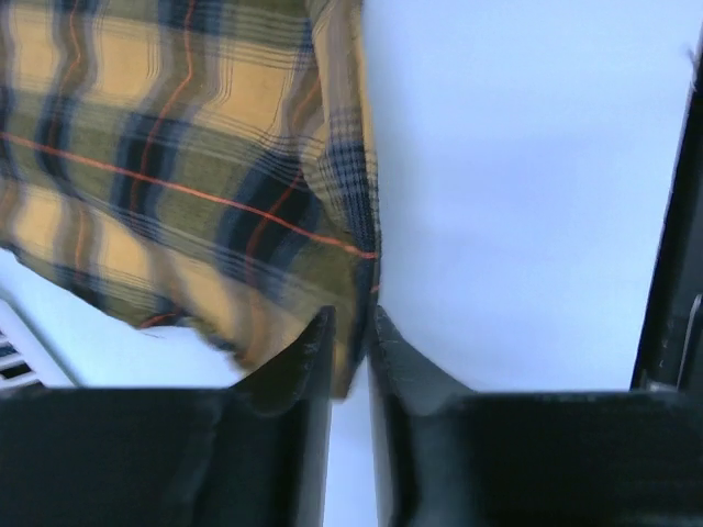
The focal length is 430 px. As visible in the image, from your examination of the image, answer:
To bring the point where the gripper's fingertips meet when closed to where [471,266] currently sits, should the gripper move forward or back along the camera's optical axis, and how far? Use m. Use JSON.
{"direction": "forward", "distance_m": 0.066}

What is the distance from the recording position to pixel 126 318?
1.041 feet

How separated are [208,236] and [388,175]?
0.122 m

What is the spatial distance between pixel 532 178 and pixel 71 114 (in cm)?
31.0

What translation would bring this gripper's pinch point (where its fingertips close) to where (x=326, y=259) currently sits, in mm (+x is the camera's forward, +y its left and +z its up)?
(86, 16, 21)

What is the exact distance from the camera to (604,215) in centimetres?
18.9

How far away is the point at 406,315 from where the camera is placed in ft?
0.767

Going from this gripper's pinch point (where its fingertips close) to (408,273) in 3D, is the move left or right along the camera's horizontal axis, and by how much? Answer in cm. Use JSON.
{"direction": "right", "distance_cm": 2.8}

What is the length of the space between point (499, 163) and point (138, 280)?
0.847ft

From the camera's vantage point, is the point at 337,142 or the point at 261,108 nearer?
the point at 337,142

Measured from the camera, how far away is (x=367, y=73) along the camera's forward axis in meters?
0.218

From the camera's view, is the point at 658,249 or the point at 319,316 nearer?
the point at 319,316

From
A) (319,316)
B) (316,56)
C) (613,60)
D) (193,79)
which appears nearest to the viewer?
(319,316)

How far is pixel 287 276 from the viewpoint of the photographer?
246 millimetres

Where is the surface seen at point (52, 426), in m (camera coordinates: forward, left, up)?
(0.032, 0.024, -0.012)

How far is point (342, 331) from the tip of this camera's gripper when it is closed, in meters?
0.083

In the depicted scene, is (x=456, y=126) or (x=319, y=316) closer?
(x=319, y=316)

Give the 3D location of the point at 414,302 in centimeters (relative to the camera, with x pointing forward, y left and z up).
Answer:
(23.1, -3.0, -2.0)

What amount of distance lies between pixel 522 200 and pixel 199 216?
0.621 ft

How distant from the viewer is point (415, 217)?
0.222m

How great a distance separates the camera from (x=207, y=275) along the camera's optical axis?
0.278 metres

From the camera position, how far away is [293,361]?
0.307 ft

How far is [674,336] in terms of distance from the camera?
0.186 m

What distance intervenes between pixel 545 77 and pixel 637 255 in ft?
0.291

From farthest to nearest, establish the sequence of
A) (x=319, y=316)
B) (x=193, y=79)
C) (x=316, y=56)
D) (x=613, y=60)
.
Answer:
(x=193, y=79) > (x=316, y=56) > (x=613, y=60) > (x=319, y=316)

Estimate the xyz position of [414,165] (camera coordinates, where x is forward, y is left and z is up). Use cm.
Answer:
(21.8, -2.8, 5.1)

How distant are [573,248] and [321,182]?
0.127 m
